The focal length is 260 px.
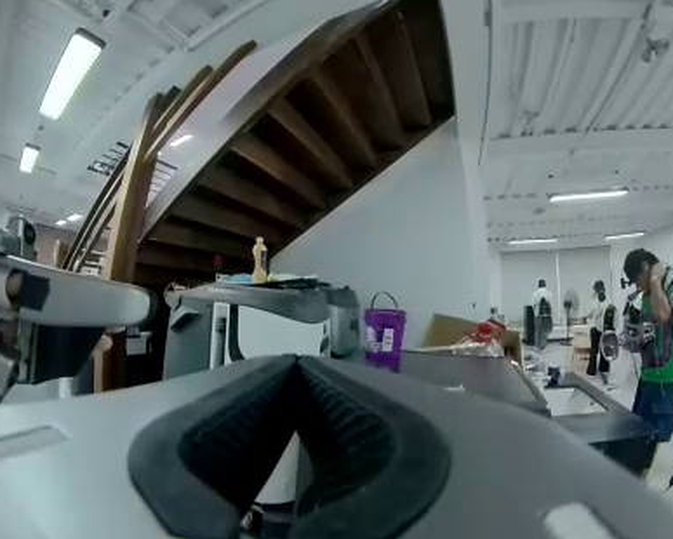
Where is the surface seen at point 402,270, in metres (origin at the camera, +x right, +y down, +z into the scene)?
(0.515, 0.012, 2.057)

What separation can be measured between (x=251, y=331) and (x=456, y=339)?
3.688 ft

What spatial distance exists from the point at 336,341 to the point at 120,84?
2657 mm

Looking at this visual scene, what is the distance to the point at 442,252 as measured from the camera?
1961mm

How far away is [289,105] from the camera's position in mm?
1229

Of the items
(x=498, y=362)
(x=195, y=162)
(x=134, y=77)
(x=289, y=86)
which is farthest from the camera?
(x=134, y=77)

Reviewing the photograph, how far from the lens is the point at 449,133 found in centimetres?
196.0

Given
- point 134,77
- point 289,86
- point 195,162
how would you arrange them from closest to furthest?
point 289,86
point 195,162
point 134,77

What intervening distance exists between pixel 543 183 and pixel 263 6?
13.384ft

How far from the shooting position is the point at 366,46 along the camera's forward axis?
1071mm

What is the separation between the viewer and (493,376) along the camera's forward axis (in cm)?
73.1

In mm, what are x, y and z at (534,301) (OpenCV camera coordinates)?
(4412, 831, 5329)

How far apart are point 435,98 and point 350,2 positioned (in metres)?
1.170

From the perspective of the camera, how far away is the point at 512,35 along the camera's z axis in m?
1.136

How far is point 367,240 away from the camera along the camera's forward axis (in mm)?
2152

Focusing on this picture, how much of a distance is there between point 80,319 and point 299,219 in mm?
2178

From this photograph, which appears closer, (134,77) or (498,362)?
(498,362)

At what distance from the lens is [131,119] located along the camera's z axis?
5.373 ft

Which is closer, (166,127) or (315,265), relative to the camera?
(166,127)

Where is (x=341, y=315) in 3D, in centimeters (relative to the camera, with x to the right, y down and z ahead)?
(3.4, 28.6, 164.4)

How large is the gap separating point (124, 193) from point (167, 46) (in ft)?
3.628

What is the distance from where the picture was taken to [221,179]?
4.555 ft
